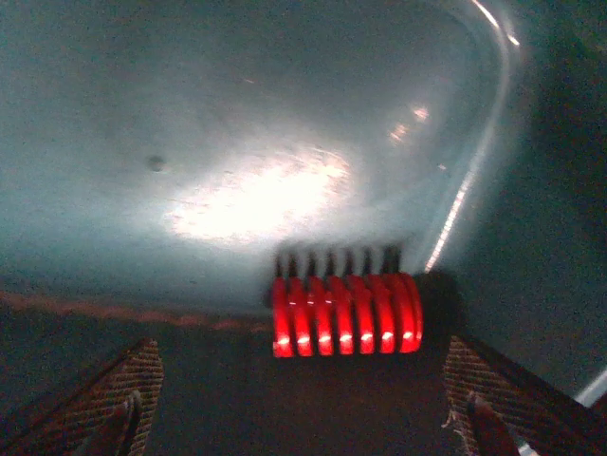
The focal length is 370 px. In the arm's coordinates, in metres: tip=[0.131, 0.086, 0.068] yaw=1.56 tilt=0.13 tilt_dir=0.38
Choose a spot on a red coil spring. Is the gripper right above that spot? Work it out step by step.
Red coil spring: at (346, 314)
Going straight down, the gripper lands at: (298, 239)
Gap right in the image ≈ 0.015 m
Gap up in the image ≈ -0.015 m
Image right, in the arm's axes = (cos(yaw), sin(yaw)) = (cos(1.56), sin(1.56)) = (0.011, 1.000)
Image up, in the arm's axes = (-sin(yaw), cos(yaw)) = (-1.000, 0.011)
Move = gap right × image right + gap up × image up = 0.015 × (0.011, 1.000) + (-0.015) × (-1.000, 0.011) = (0.015, 0.015) m
Target = tip + move = (0.131, 0.086) + (0.015, 0.015) = (0.146, 0.101) m
Length of the move = √(0.015² + 0.015²) = 0.021 m
Lined up (within 0.02 m)? 0.021 ≥ 0.02, so no
